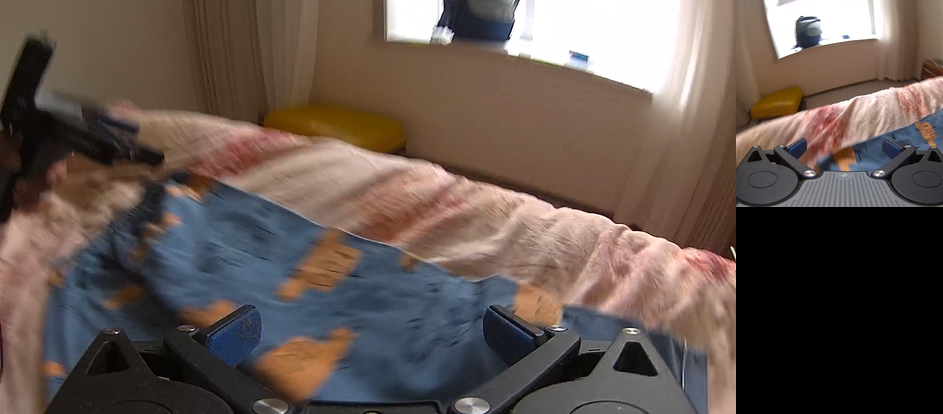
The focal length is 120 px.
Seen from the camera, the pants at (x=923, y=143) lies at a depth of 200 mm.
The spot at (x=860, y=112) appears at a camera distance of 287 mm.
The spot at (x=838, y=126) sits 250 mm from the camera.
The z-distance from the camera to the spot at (x=934, y=73) is 876 mm.
The direct distance between the spot at (x=860, y=112) and the pants at (x=923, y=143) works out to 169 mm.
Relative to the camera, the spot at (x=899, y=44) sits at a depth of 1210 mm.
Measured from the camera, the closer of the spot at (x=879, y=131) and the spot at (x=838, y=78) is the spot at (x=879, y=131).
The spot at (x=927, y=42) appears at a camera distance of 1047 mm.
